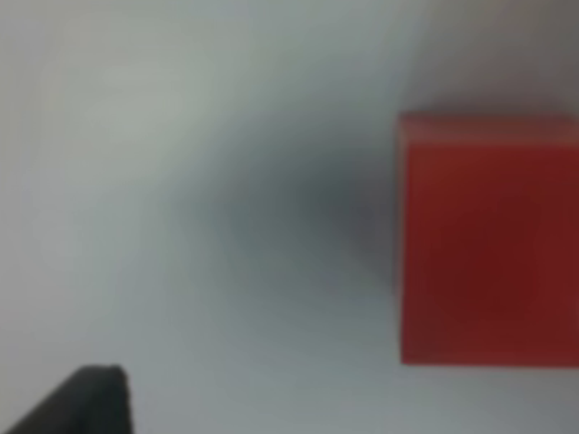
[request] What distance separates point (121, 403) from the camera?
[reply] The camera is 116 mm from point (121, 403).
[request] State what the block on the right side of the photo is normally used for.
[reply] Stacking or building
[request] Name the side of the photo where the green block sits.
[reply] The block is red, not green; it's on the right.
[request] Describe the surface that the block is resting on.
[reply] It is resting on a plain, pale grey surface with soft shadows.
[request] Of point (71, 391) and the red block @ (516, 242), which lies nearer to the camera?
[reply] Pretty sure it's point (71, 391).
